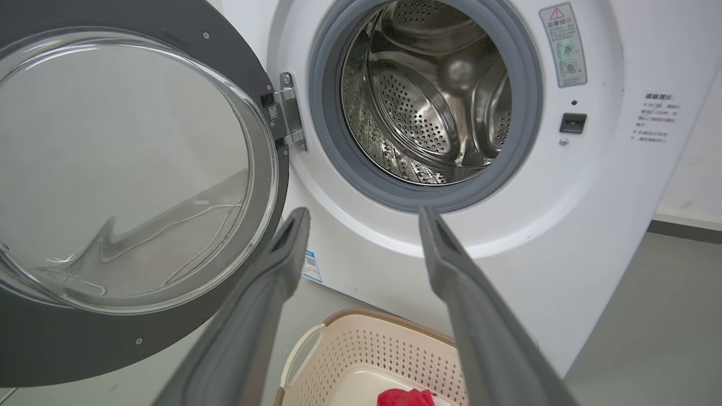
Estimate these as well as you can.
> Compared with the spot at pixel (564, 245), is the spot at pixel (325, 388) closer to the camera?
Nope
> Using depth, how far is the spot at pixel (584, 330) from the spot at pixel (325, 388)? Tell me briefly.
I get 17.7 in.
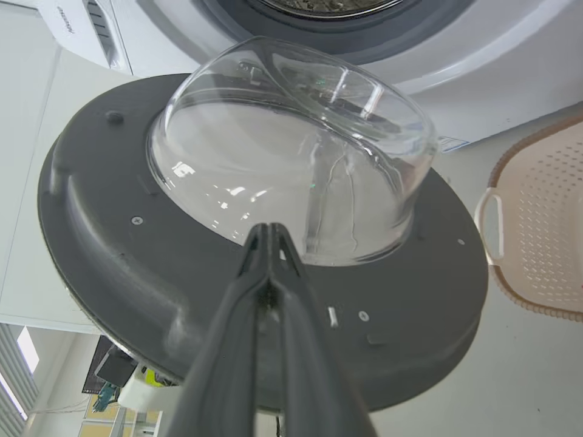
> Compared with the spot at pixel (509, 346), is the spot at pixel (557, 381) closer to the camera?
Yep
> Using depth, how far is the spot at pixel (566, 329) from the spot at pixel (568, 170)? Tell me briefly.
I get 9.7 in.
